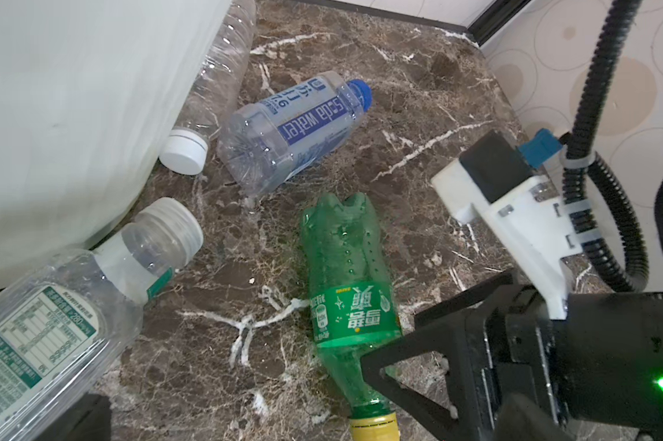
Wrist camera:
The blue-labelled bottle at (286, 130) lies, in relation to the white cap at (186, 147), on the right side of it in the image.
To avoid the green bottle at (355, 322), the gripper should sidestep left.
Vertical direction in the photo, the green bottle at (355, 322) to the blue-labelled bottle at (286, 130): up.
